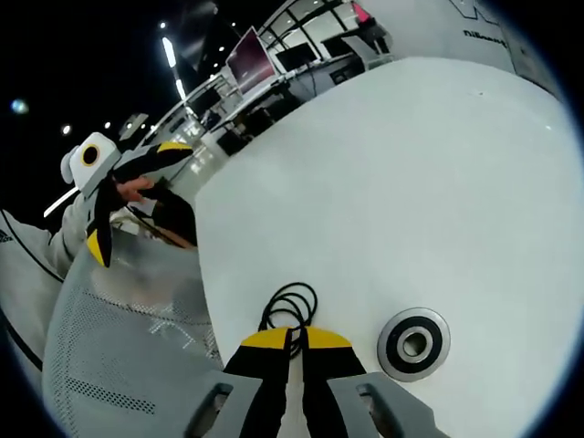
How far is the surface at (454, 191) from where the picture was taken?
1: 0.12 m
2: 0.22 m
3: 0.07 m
1

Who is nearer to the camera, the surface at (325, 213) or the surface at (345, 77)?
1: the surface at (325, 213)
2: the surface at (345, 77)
1

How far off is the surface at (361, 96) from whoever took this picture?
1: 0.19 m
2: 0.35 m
2

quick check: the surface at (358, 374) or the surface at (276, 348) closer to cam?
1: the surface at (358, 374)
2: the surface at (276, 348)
1

